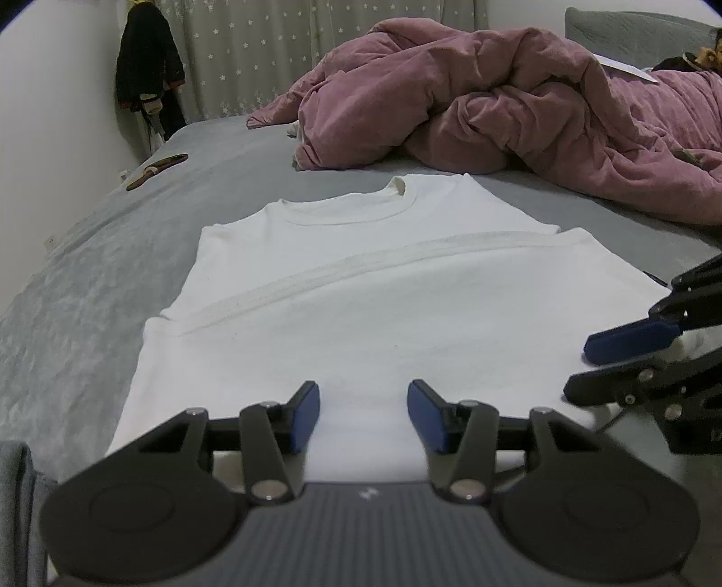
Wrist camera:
Seen from the camera, the dark coat near (147, 62) lies at a depth of 126.6 cm.
For the curtain near (280, 40) versus the big pink blanket near (518, 118), closer to the camera is the big pink blanket.
The 3D distance between the big pink blanket near (518, 118) and point (500, 261) comes to 24.9 cm.
In the comparison between the gray bed near (90, 280) and the white shirt near (374, 289), the closer to the camera is the white shirt.
The depth at point (500, 261) is 22.1 cm.
In this photo, of point (167, 435) and point (377, 339), the one closer to the camera is point (167, 435).
